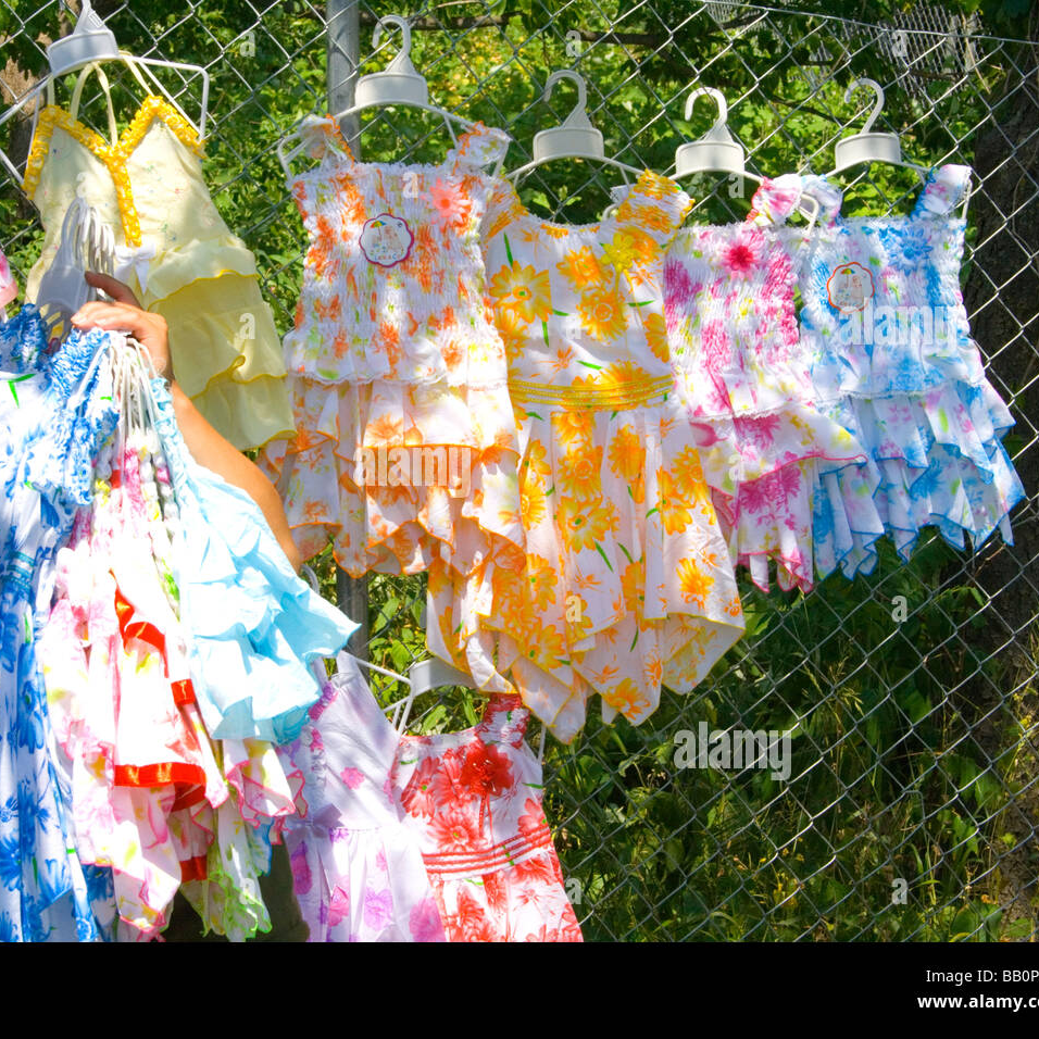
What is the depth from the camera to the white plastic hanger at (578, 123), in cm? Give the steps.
Opposite edges: (512, 172), (642, 172)
Real size parallel to the image plane ~ 26.1 cm
Size in the image = 642 - 512 = 130 px
Focal length ~ 1430 px
Distance from the camera = focal length * real size / size in the image = 1430 * 26.1 / 130 = 287.1 cm
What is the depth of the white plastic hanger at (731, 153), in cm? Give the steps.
Opposite edges: (675, 153), (819, 201)
Real size parallel to the image plane ~ 31.8 cm
Size in the image = sqrt((819 - 675)**2 + (201 - 153)**2) = 152 px
Distance from the camera = focal length * real size / size in the image = 1430 * 31.8 / 152 = 299.2 cm
